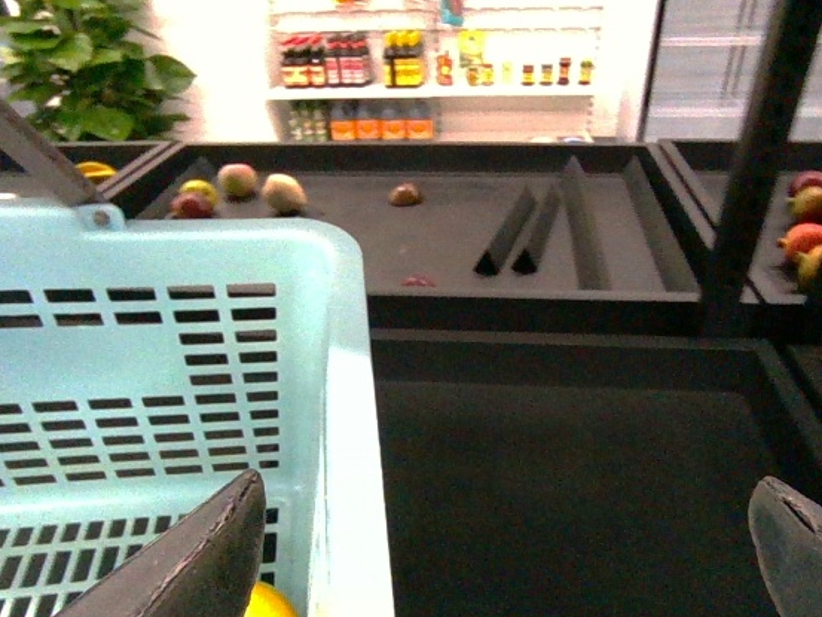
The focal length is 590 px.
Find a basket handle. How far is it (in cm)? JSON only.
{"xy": [20, 140], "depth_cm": 25.6}
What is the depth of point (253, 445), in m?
0.378
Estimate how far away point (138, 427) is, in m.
0.356
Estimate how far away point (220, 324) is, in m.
0.323
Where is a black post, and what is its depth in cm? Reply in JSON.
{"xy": [795, 21], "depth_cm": 59.8}
